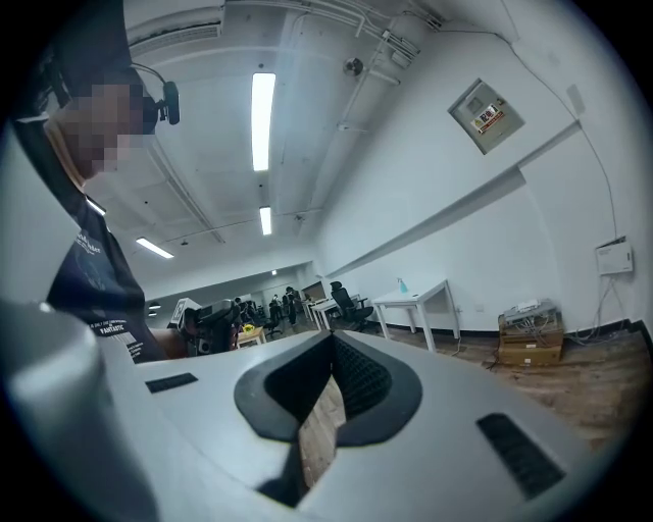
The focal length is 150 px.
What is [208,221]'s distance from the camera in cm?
305.8

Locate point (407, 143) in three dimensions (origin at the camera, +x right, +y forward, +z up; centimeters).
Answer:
(85.8, 139.4, 129.3)

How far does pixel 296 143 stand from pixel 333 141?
1.956 feet

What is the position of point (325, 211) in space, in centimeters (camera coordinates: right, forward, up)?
(-13.6, 366.8, 112.7)

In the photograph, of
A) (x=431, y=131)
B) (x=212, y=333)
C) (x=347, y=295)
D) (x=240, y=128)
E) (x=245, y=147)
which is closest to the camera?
(x=212, y=333)

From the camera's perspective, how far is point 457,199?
1125 mm

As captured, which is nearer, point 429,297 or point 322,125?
point 429,297

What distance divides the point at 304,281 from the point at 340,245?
115.69 inches

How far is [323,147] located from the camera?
2.188 meters

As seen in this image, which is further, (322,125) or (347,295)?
(347,295)

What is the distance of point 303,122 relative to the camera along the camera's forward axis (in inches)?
68.92

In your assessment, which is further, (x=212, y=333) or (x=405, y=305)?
(x=405, y=305)

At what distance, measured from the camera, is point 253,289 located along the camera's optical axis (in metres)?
5.075

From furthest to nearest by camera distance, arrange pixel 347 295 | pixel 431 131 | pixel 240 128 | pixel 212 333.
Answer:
pixel 347 295 → pixel 240 128 → pixel 431 131 → pixel 212 333

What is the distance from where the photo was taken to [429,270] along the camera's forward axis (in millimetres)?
1741

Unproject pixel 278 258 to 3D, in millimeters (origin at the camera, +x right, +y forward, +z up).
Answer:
(-1682, 4673, -31)

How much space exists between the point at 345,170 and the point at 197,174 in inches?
102.74

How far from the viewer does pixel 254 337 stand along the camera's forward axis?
208.2cm

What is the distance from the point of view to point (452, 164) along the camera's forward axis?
1062 millimetres

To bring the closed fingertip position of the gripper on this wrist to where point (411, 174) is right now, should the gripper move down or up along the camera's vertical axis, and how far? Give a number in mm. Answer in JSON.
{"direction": "up", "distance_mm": 985}

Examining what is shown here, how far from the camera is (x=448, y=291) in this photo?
151.2cm

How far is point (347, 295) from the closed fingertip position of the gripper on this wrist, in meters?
3.257

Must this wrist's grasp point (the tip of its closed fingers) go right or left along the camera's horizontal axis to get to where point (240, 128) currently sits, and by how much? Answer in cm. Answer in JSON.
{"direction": "left", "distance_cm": 125.3}

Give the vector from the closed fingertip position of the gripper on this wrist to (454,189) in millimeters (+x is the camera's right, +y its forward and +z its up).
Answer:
(1139, 1016, 684)

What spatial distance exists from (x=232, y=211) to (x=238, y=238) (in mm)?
1426

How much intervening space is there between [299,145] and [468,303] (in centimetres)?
316.3

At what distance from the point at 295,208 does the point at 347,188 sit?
5.635ft
